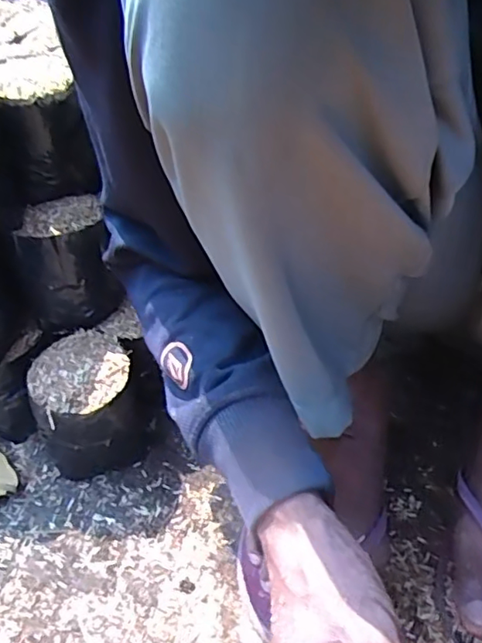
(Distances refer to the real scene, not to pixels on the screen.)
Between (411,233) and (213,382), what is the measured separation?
0.495 ft

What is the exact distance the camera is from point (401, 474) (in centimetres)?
54.6

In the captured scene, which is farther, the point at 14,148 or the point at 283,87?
the point at 14,148

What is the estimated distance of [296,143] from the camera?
203 millimetres

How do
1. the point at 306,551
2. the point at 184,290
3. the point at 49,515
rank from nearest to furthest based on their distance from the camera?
1. the point at 306,551
2. the point at 184,290
3. the point at 49,515

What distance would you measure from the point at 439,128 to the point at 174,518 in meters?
0.40

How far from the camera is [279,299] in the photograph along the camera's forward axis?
0.29m

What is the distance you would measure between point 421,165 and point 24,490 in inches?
17.99

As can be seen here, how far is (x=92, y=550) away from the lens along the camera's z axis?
0.48 m

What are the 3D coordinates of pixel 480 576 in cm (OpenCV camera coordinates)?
(17.9, 19.0, 43.5)

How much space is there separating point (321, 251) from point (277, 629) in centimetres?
18.4

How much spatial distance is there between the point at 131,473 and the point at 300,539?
0.933 ft

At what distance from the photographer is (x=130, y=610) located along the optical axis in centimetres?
44.7

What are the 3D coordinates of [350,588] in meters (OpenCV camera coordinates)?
(0.051, 0.125, 0.271)

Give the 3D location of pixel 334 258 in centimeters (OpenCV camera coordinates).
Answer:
(4.4, -3.0, 27.1)

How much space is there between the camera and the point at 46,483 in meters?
0.54

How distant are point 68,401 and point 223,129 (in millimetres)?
329

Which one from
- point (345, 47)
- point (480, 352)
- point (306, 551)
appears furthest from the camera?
point (480, 352)

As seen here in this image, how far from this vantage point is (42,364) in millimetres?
501

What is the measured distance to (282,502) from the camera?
305mm

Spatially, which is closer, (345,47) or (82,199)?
(345,47)

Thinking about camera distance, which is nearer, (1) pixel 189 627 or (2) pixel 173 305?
(2) pixel 173 305

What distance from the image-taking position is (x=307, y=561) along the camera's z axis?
28.3cm
